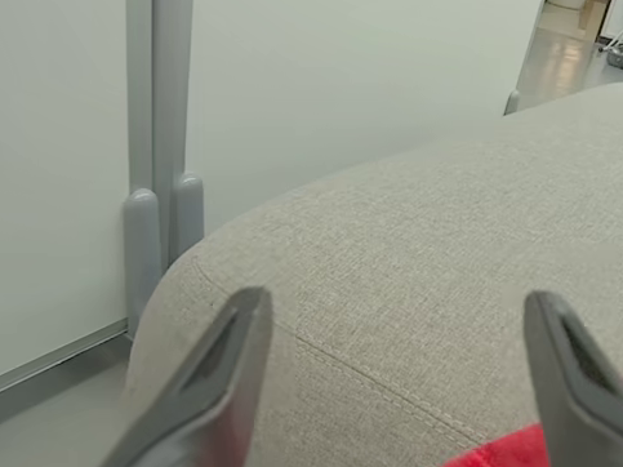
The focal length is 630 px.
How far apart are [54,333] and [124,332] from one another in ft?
0.322

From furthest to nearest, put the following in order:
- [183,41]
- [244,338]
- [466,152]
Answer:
[183,41]
[466,152]
[244,338]

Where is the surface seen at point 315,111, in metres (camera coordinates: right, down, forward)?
(0.009, -0.167, 0.877)

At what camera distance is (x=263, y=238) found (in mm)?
421

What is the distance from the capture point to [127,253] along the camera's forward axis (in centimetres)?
71.0

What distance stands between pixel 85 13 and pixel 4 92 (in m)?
0.097

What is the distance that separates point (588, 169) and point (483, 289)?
26.0cm

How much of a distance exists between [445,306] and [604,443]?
0.287 metres

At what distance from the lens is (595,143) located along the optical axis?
0.637 m

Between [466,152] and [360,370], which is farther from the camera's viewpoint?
[466,152]

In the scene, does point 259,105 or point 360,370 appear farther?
point 259,105

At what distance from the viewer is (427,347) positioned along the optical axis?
1.093ft

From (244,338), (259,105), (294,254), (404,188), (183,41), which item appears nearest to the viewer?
(244,338)

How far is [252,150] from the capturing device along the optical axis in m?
0.809

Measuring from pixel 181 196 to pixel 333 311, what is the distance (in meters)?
0.409

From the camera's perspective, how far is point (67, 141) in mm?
606

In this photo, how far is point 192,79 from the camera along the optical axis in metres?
0.694

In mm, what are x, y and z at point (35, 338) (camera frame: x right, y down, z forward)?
(-278, 107, 663)

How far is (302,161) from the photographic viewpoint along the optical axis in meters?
0.900

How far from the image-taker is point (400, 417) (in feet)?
1.030

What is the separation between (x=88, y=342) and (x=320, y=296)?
0.440m

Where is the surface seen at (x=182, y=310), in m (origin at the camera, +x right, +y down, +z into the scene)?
(-0.079, 0.048, 0.403)
